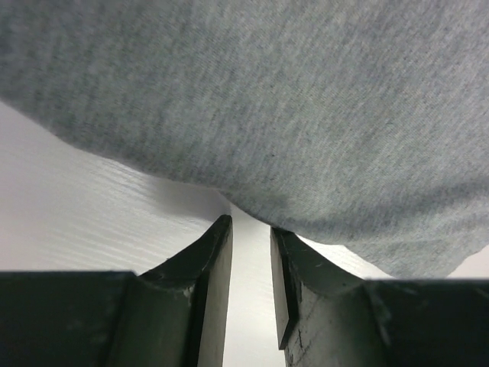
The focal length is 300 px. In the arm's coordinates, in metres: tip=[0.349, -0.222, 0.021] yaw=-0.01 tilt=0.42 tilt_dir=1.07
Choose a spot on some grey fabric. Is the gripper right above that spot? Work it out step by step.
Grey fabric: pixel (335, 116)
Going straight down, the gripper lands at: (246, 212)
Offset right in the picture ~ 0.027 m
Offset up in the picture ~ 0.058 m
Picture right, in the arm's axes = (cos(yaw), sin(yaw)) = (cos(-0.01), sin(-0.01)) = (1.000, -0.010)
Picture up, in the arm's axes = (-sin(yaw), cos(yaw)) = (0.010, 1.000)
Move = offset right * picture right + offset up * picture up = 0.027 * (1.000, -0.010) + 0.058 * (0.010, 1.000) = (0.028, 0.058) m
Target = tip + move = (0.349, -0.222) + (0.028, 0.058) = (0.377, -0.164) m
Length of the move = sqrt(0.028**2 + 0.058**2) = 0.064 m
Lined up (within 0.02 m)? 0.064 >= 0.02, so no
